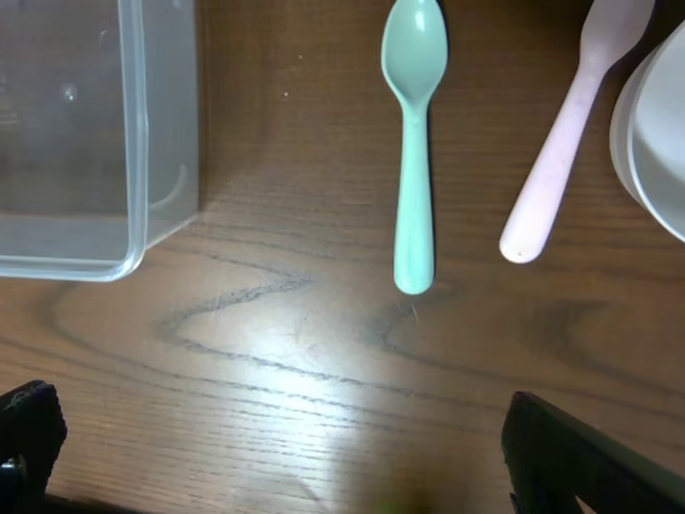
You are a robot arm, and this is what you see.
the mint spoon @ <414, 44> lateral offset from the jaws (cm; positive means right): 6.9
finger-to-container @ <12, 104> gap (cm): 29.8
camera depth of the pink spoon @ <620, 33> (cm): 21.5
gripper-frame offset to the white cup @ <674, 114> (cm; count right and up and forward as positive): [19.3, 4.0, 16.2]
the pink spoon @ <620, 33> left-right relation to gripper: right
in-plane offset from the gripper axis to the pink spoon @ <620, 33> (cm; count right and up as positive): [16.1, 7.6]
